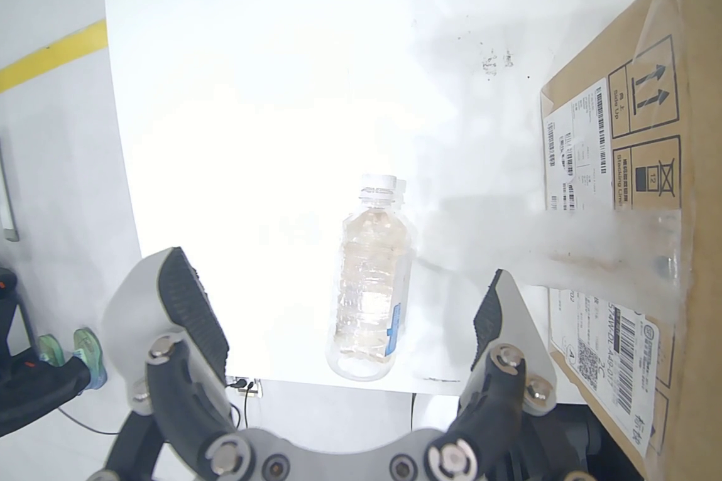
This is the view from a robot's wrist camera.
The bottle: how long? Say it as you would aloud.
Eighteen centimetres

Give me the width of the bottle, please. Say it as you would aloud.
Seven centimetres

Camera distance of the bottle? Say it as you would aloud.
Twenty-six centimetres

